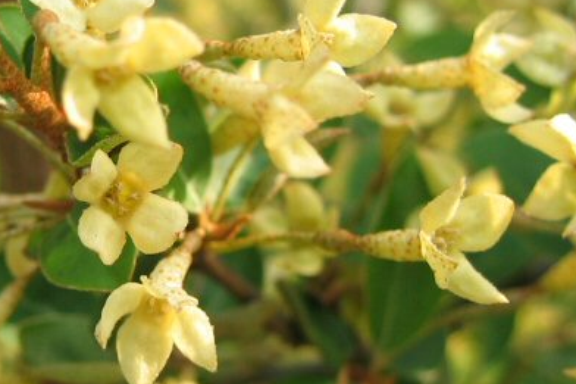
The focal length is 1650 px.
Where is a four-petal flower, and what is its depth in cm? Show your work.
Location: (130, 202)
Opposite edges: (100, 258), (172, 143)
Size in the image = √((172 - 100)² + (258 - 143)²) = 136 px
True size ≈ 1.2 cm
Distance = focal length · true size / size in the image = 1650 · 1.2 / 136 = 14.6 cm
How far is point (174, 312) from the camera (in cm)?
14.5
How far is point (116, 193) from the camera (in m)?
0.146
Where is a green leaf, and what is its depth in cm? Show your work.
Location: (187, 139)
Opposite edges: (174, 72), (199, 209)
Size in the image = √((199 - 174)² + (209 - 72)²) = 139 px
True size ≈ 1.4 cm
Distance = focal length · true size / size in the image = 1650 · 1.4 / 139 = 16.6 cm
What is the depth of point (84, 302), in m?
0.185
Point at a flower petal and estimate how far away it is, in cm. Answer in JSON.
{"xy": [144, 347], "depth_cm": 14.7}
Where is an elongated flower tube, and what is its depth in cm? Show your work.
Location: (284, 105)
Opposite edges: (184, 80), (359, 111)
Size in the image = √((359 - 184)² + (111 - 80)²) = 178 px
True size ≈ 1.5 cm
Distance = focal length · true size / size in the image = 1650 · 1.5 / 178 = 13.9 cm
